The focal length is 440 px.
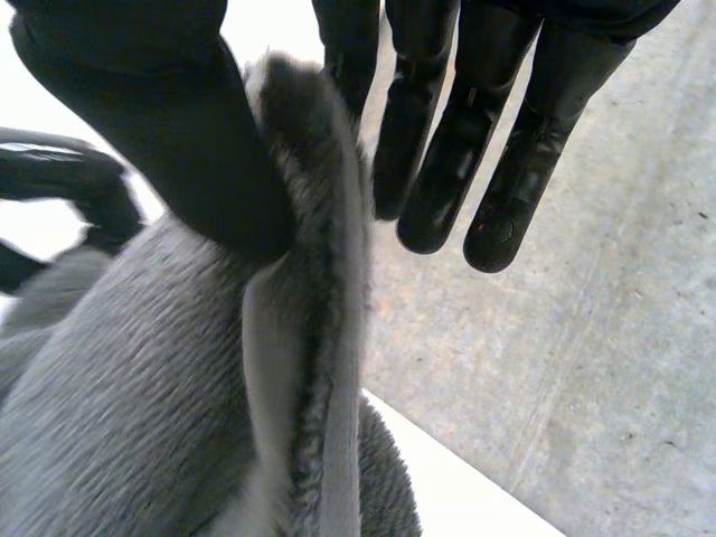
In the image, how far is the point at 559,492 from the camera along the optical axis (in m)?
0.564

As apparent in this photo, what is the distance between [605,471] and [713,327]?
211 millimetres

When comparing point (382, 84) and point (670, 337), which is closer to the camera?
point (670, 337)

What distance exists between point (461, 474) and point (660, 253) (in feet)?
1.270

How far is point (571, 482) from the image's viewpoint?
557 millimetres

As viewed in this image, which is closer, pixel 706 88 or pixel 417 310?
pixel 706 88

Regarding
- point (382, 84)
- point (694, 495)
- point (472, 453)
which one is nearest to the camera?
point (694, 495)

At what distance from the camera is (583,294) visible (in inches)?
22.82

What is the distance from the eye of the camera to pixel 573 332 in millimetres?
581

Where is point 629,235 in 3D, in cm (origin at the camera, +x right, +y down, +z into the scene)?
(34.8, -3.7, 55.3)

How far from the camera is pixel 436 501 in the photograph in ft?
1.744

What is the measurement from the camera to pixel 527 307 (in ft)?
2.057

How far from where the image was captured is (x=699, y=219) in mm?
505

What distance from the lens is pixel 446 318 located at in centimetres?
71.2

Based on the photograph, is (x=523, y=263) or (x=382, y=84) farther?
(x=382, y=84)

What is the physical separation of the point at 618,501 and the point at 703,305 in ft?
0.824

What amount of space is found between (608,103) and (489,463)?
20.79 inches

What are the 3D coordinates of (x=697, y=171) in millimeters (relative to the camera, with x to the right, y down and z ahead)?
(404, -110, 513)

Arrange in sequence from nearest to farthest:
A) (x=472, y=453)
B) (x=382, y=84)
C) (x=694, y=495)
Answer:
(x=694, y=495)
(x=472, y=453)
(x=382, y=84)

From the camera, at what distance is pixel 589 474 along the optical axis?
0.545 metres

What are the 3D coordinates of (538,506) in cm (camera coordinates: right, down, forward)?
(24.4, 32.0, 57.8)

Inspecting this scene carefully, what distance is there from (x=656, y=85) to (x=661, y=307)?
28.1 centimetres

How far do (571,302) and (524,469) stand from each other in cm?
23.7
